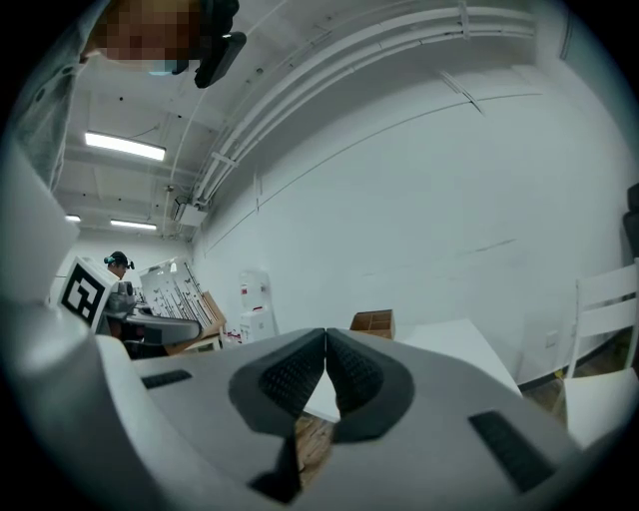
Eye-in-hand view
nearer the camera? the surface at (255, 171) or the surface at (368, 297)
The surface at (368, 297)

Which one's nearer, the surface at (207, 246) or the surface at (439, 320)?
The surface at (439, 320)

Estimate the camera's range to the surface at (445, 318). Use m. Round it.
Approximately 0.7 metres

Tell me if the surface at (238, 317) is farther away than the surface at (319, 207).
Yes

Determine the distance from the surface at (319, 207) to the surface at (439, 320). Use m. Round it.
Approximately 1.3 metres

